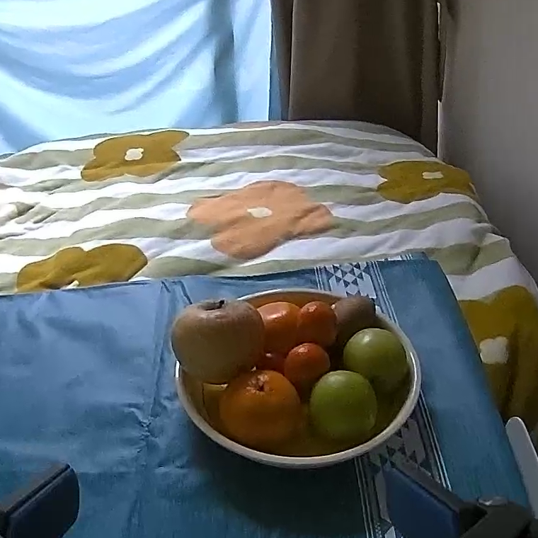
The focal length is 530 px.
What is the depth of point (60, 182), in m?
1.266
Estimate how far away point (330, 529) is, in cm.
35.3
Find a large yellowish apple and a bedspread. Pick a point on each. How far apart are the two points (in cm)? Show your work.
Large yellowish apple: at (215, 337), depth ~ 39.3 cm
Bedspread: at (266, 196), depth ~ 109.5 cm
Gap across the image ~ 32.9 cm
Depth gap = 109.5 - 39.3 = 70.2 cm
Total distance = sqrt(gap across the image**2 + depth gap**2) = sqrt(32.9**2 + 70.2**2) = 77.5 cm
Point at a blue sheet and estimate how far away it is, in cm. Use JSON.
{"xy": [160, 37], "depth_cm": 148.3}
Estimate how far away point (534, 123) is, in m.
0.960
